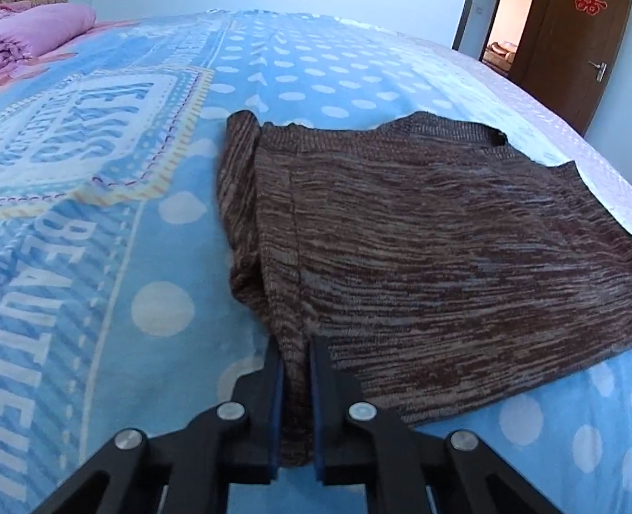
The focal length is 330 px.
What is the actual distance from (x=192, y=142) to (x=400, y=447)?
0.857ft

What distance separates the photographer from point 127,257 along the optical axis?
0.526 feet

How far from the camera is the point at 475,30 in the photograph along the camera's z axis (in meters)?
3.135

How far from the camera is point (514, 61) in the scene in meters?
2.201

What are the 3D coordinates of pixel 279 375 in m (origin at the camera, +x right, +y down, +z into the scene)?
(-0.010, 0.035, 0.094)

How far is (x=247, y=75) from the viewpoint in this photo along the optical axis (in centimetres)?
38.9

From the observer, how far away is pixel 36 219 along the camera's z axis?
6.26 inches

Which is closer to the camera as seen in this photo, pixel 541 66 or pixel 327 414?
pixel 327 414

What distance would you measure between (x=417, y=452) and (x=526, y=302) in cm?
15.9

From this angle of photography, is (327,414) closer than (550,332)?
Yes

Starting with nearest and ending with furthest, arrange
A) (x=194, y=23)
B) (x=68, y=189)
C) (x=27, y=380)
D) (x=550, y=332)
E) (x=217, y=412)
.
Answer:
1. (x=217, y=412)
2. (x=27, y=380)
3. (x=550, y=332)
4. (x=68, y=189)
5. (x=194, y=23)

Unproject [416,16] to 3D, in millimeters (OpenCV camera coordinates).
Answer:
(715, -1647, 1766)

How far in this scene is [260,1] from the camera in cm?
159.1

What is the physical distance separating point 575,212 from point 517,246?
15.4cm

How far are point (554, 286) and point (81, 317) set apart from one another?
29.3 centimetres

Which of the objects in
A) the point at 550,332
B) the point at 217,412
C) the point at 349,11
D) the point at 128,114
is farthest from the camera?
the point at 349,11

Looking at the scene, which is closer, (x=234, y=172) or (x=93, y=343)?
(x=93, y=343)

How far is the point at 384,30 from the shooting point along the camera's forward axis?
1.044 m

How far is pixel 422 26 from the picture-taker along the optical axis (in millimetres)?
1832

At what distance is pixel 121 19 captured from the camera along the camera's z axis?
4.721 feet

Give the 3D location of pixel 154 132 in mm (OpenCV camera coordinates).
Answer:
(-140, -110, 253)

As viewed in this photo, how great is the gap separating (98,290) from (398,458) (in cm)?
15.5
